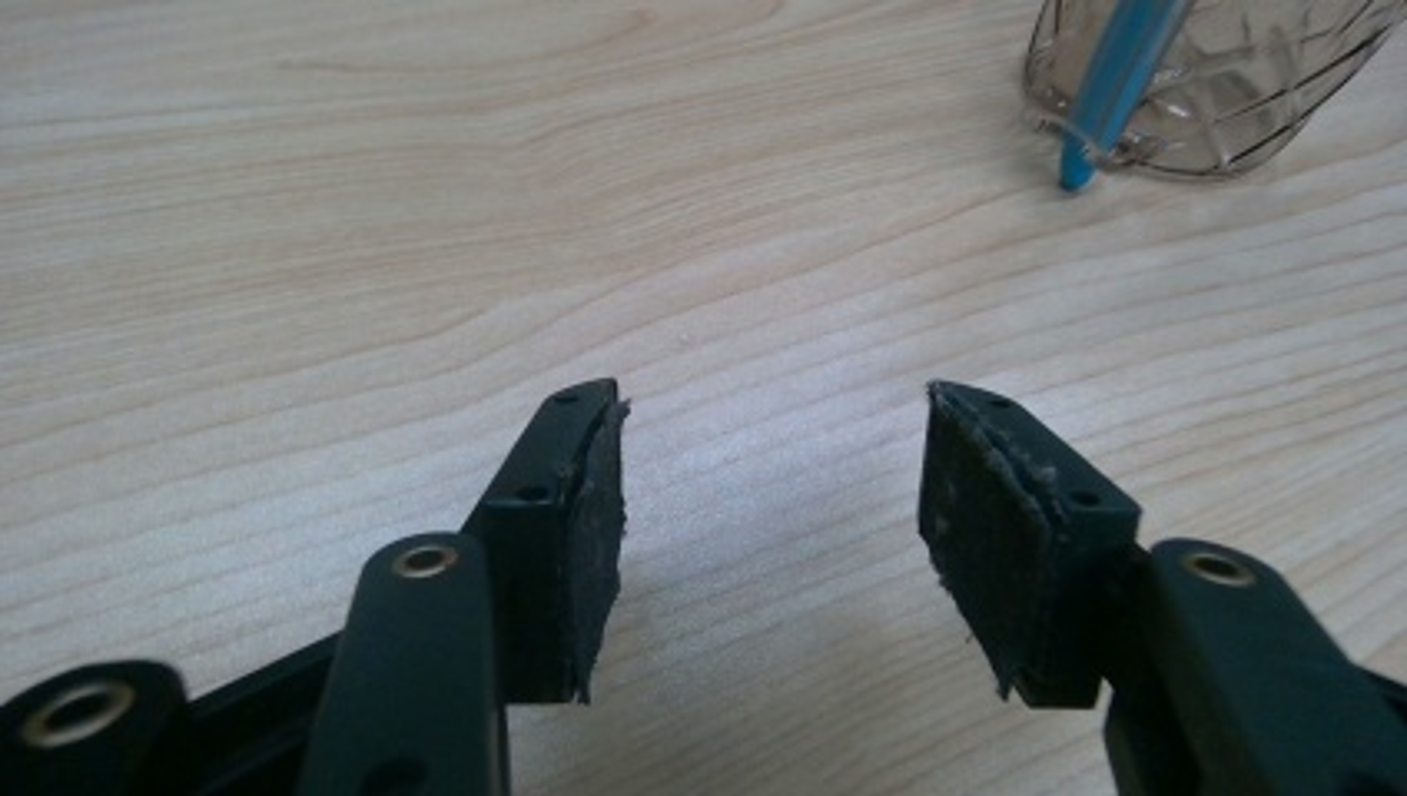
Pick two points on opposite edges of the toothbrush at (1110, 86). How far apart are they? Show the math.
Actual size ≈ 1.2 cm
Edge pixels: (1087, 74), (1137, 100)
Size in the image = √((1137 − 1087)² + (100 − 74)²) = 56 px
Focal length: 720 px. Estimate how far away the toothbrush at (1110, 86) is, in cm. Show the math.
Distance = focal length × actual size ÷ size in the image = 720 × 1.2 ÷ 56 = 15.4 cm
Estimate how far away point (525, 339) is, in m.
0.143
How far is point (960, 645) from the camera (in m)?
0.117
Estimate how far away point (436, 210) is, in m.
0.160
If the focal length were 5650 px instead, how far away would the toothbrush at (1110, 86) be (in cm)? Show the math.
Distance = focal length × actual size ÷ size in the image = 5650 × 1.2 ÷ 56 = 121.1 cm
